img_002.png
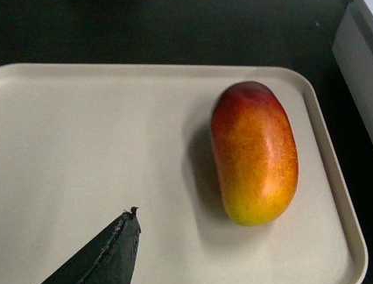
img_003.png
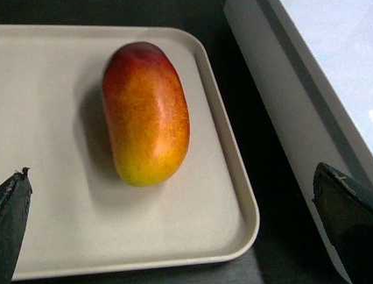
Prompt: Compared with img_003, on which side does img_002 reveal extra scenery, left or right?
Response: Left

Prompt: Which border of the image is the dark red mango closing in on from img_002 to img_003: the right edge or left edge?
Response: Left edge

